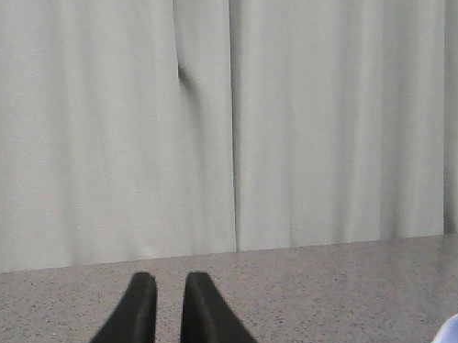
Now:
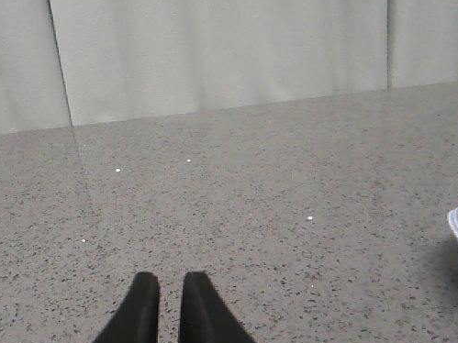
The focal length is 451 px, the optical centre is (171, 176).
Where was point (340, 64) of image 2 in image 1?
[197, 229]
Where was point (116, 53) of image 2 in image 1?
out of view
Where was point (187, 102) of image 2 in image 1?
[60, 256]
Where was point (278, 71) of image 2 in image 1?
[146, 231]
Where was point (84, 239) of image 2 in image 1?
out of view
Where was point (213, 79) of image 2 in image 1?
[86, 235]
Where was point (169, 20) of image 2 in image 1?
[47, 183]
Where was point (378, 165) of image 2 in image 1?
out of view
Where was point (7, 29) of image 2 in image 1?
out of view
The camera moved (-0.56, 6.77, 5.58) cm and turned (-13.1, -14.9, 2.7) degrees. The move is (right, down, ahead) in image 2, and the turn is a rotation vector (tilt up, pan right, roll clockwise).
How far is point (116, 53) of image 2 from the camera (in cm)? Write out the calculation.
In image 1: out of view, so can't triangulate
Depth: about 58.6 cm
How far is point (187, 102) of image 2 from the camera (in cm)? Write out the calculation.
In image 1: (60, 256)
Lens distortion: small
Without the rotation = (60, 256) rotated by (13.1, 14.9, -2.7) degrees = (182, 153)
Parallax in y = 153 - 102 = 51 px
Pixels from centre = 153 - 176 = -23 px
Depth = (focal length * move down - pixels from centre * move ahead) / parallax = (451 * 6.77 - (-23) * 5.58) / 51 = (3053.27 - (-128.34)) / 51 = 3181.61 / 51 = 62.4 cm
